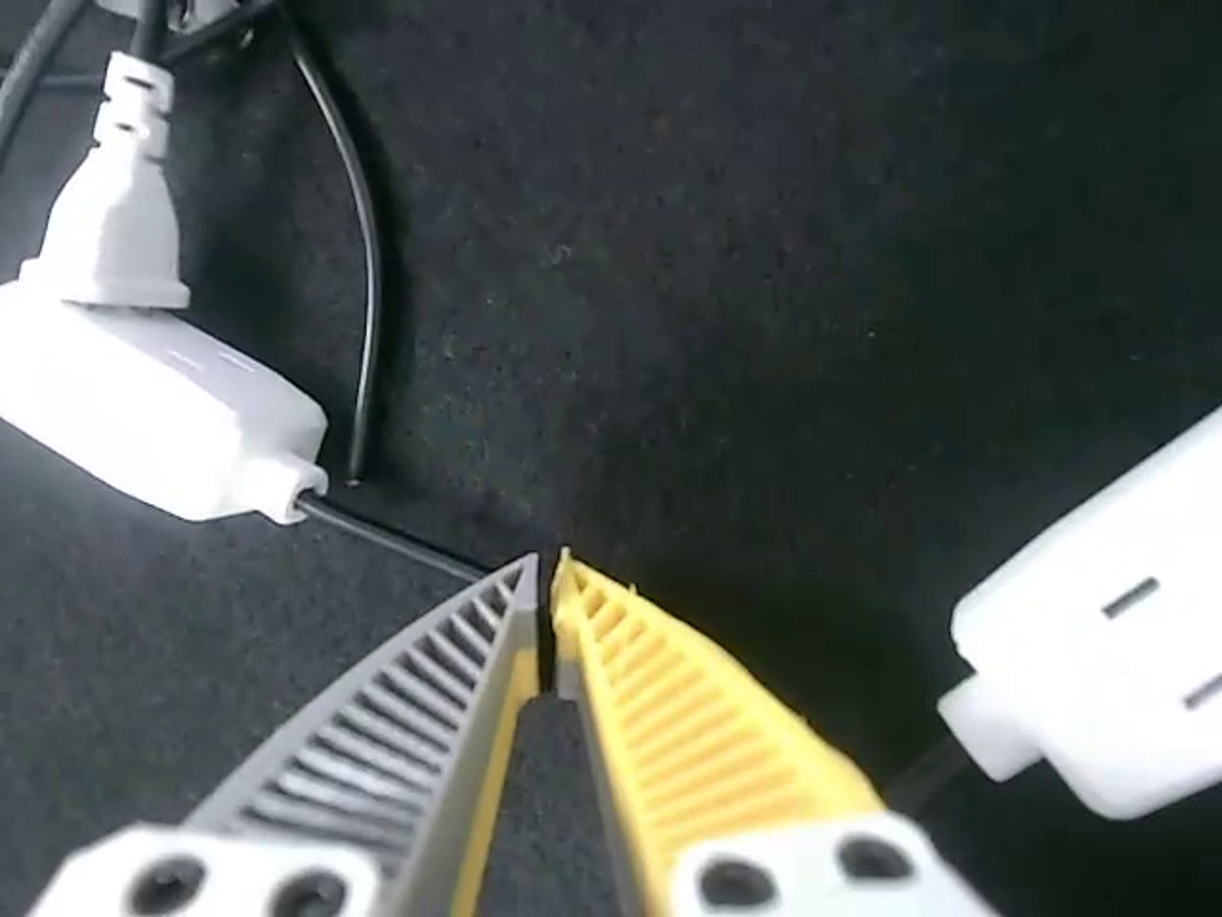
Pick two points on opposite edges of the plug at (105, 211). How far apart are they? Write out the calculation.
Physical size ≈ 3.2 cm
Edges: (105, 102), (105, 304)
Size in pixels = 304 − 102 = 202 px
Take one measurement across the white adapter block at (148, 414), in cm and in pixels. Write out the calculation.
Physical size ≈ 3.0 cm
Edges: (109, 484), (196, 329)
Size in pixels = √((196 − 109)² + (484 − 329)²) = 178 px
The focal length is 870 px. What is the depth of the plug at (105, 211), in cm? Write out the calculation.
Distance = focal length × physical size / size in pixels = 870 × 3.2 / 202 = 13.8 cm
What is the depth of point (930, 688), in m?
0.120
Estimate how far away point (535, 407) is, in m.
0.138
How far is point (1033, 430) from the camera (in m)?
0.116
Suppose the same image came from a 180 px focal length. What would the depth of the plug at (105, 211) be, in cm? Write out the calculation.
Distance = focal length × physical size / size in pixels = 180 × 3.2 / 202 = 2.9 cm
